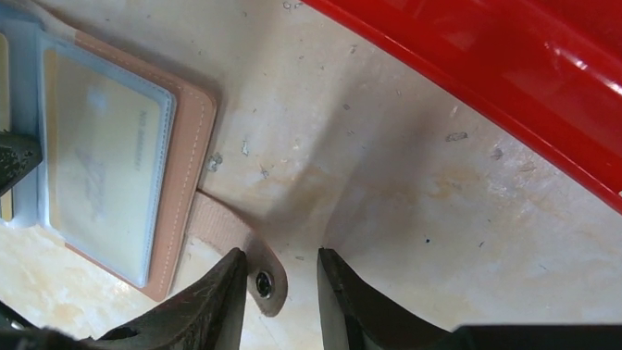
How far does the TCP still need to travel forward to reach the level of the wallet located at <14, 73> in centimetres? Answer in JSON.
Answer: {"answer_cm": 5.7}
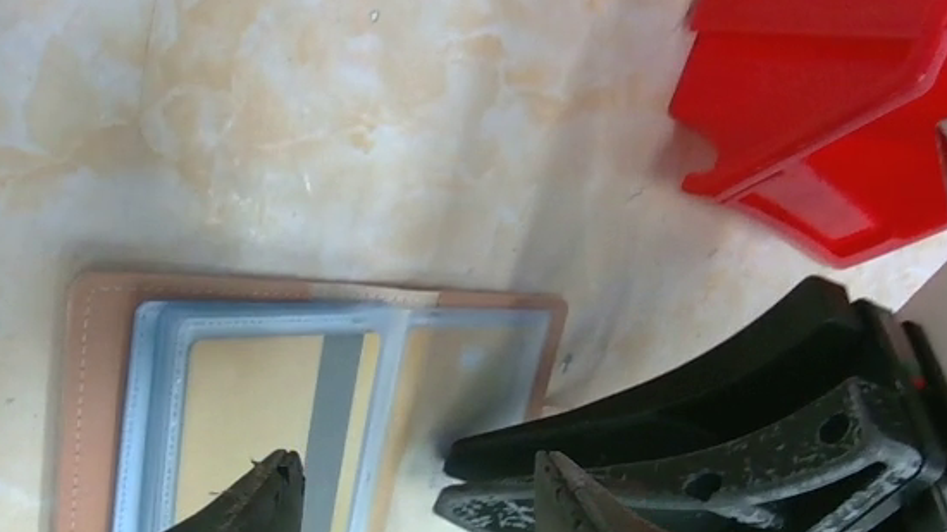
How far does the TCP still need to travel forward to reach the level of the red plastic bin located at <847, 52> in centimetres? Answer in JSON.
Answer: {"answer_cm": 11.6}
